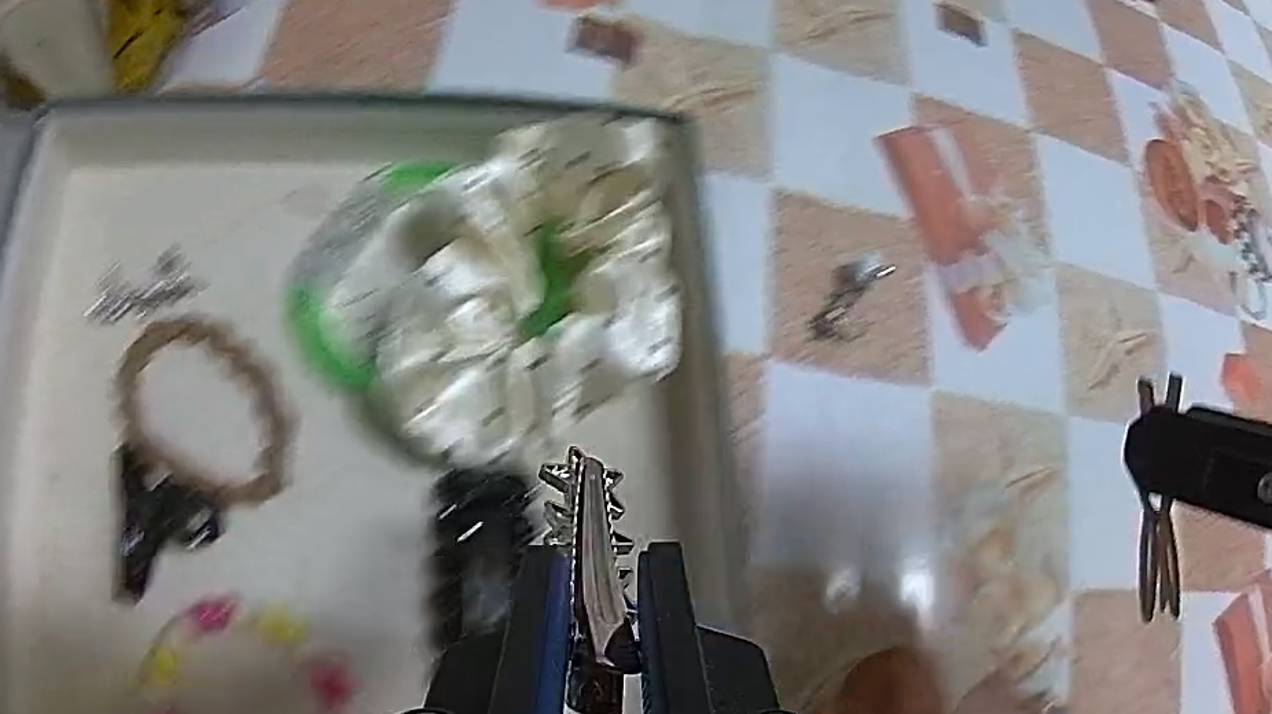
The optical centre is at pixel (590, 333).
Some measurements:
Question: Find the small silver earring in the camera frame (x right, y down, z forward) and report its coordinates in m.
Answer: 0.084, -0.020, 0.286

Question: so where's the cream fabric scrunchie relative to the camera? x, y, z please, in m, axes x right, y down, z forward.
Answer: -0.023, -0.016, 0.227

